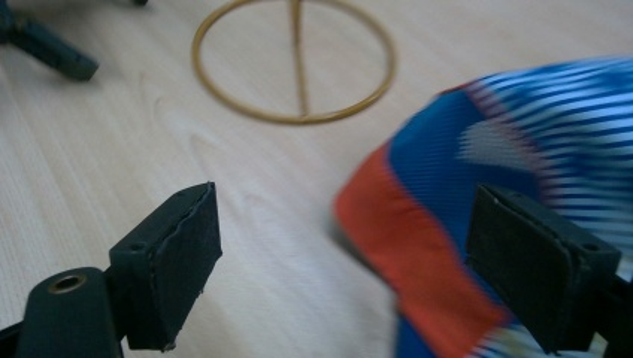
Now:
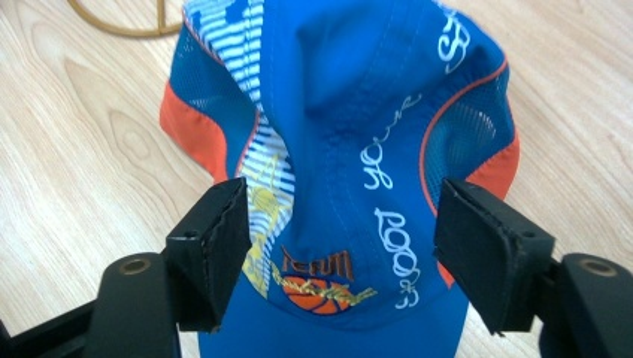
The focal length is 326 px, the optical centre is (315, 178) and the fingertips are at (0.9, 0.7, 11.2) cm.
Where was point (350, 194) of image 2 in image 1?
out of view
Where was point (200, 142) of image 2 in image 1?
[392, 240]
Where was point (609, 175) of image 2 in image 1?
out of view
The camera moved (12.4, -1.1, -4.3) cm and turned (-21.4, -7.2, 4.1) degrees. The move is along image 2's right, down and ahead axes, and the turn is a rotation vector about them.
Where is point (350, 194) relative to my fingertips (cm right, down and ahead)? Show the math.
Same point in image 1: out of view, so can't triangulate
Estimated depth ≈ 13.4 cm
Right of the camera = (x - centre x) * depth / focal length = (350 - 315) * 13.4 / 326 = 1.4 cm
Down from the camera = (y - centre y) * depth / focal length = (194 - 178) * 13.4 / 326 = 0.7 cm
Offset = (right, down, depth) - fingertips = (1.4, 0.7, 13.4) - (0.9, 0.7, 11.2) = (0.5, 0.0, 2.2) cm
Between the fingers? no
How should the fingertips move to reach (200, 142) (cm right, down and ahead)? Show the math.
Same point in image 1: (392, 240)
Lens distortion: small
Corrected for the turn = (392, 240) rotated by (21.4, 7.2, -4.1) degrees = (437, 109)
Disparity in x = 437 - 200 = 237 px
Pixels from centre = 437 - 315 = 122 px
Depth = (focal length * move right - pixels from centre * move ahead) / disparity = (326 * 12.4 - 122 * (-4.3)) / 237 = (4042.4 - (-524.6)) / 237 = 4567 / 237 = 19.3 cm
Right of the camera = (x - centre x) * depth / focal length = (200 - 315) * 19.3 / 326 = -6.8 cm
Down from the camera = (y - centre y) * depth / focal length = (142 - 178) * 19.3 / 326 = -2.1 cm
Offset = (right, down, depth) - fingertips = (-6.8, -2.1, 19.3) - (0.9, 0.7, 11.2) = (-7.7, -2.8, 8.1) cm
Between the fingers? no
